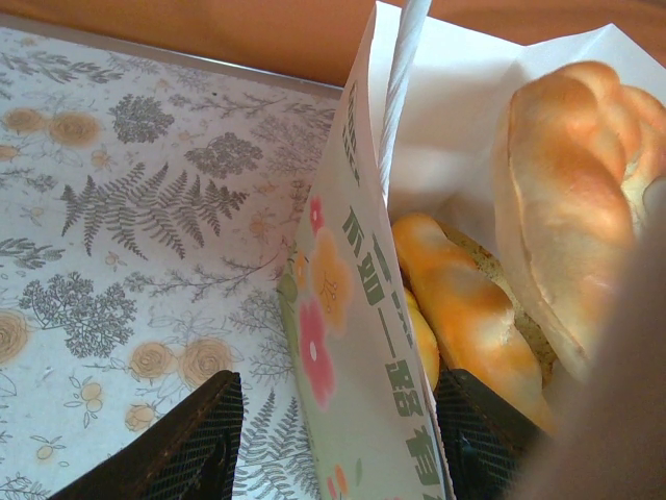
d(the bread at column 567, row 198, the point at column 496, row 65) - 3.3in
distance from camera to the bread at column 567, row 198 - 3.9in
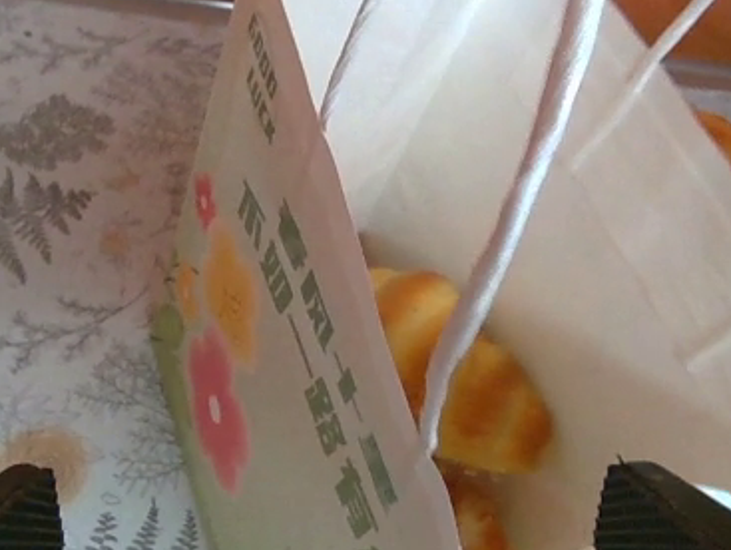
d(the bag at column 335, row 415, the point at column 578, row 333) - 4.2in
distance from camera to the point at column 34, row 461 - 14.4in
